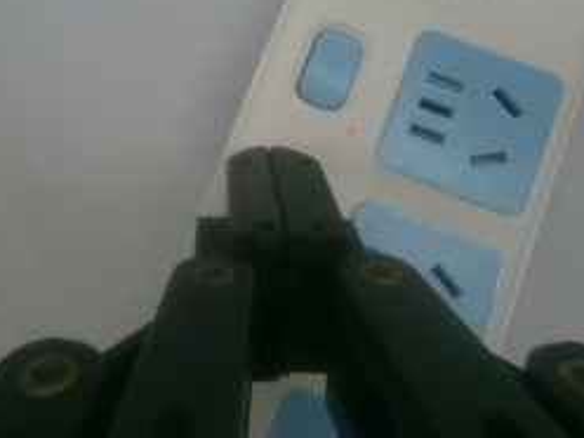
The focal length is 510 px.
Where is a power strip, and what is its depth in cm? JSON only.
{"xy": [420, 83], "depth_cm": 11.7}
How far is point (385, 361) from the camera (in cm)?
5.6
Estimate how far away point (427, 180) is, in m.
0.11
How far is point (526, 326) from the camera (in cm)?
13.7
